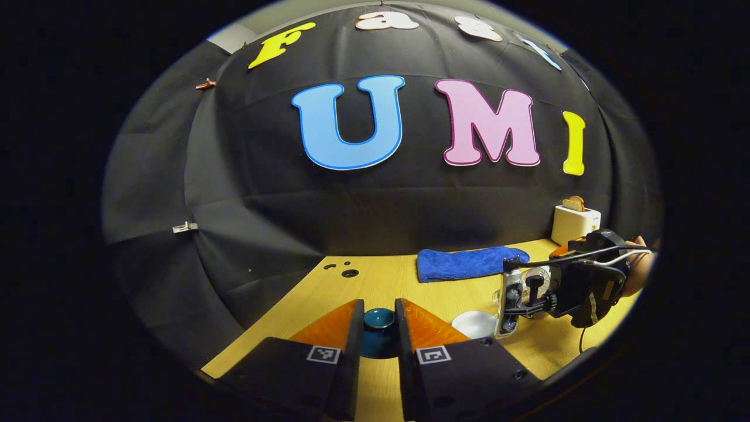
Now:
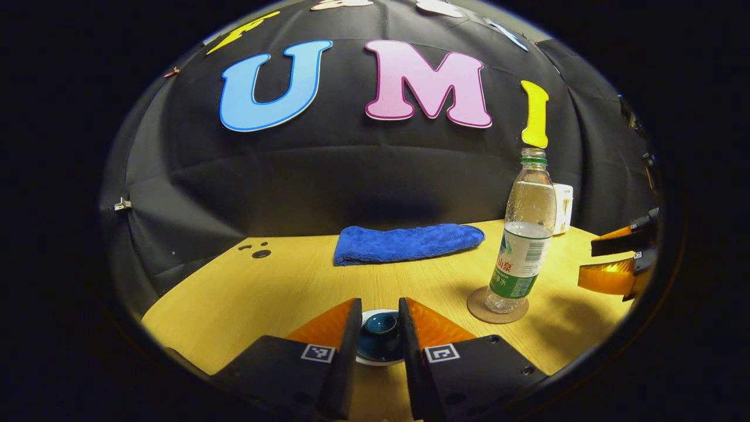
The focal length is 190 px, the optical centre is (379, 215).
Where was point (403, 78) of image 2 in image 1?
[472, 124]
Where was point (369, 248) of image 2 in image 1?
[445, 268]
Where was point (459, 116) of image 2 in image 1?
[515, 158]
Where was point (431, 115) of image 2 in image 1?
[494, 159]
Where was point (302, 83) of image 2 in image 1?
[387, 125]
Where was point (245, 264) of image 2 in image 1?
[339, 283]
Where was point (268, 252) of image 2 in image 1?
[356, 271]
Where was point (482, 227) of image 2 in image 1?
[528, 249]
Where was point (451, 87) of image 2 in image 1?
[509, 129]
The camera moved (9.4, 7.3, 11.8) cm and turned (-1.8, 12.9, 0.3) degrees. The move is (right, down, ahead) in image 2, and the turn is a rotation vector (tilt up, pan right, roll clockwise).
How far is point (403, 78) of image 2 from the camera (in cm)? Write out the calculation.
Same point in image 1: (472, 124)
Lens distortion: too large to triangulate
Depth ≈ 33.5 cm
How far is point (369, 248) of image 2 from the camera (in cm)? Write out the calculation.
Same point in image 1: (445, 268)
Lens distortion: too large to triangulate
Depth ≈ 41.1 cm
